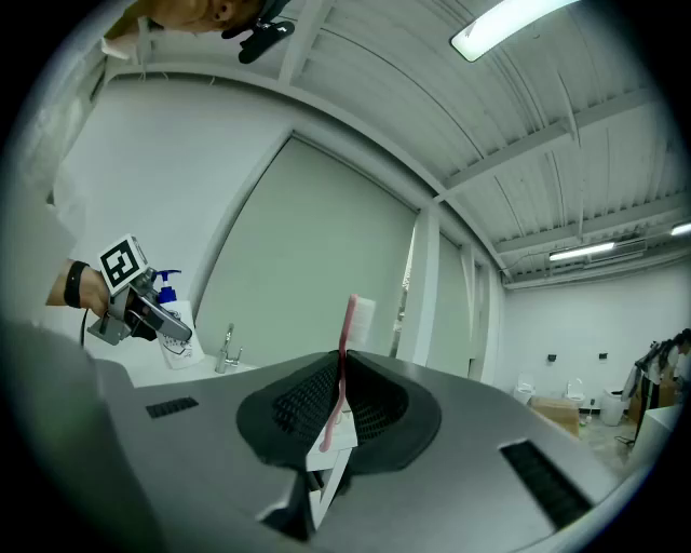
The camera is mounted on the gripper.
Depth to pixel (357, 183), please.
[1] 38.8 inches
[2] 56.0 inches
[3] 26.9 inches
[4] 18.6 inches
[2]
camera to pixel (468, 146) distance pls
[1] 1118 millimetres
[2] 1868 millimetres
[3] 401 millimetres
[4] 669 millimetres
[1]
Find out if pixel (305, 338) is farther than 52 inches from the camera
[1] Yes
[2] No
[2]
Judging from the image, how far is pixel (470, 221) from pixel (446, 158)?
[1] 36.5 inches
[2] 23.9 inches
[1]
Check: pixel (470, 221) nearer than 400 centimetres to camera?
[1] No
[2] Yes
[2]
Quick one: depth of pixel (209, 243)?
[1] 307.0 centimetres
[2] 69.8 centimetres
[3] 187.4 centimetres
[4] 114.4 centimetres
[2]
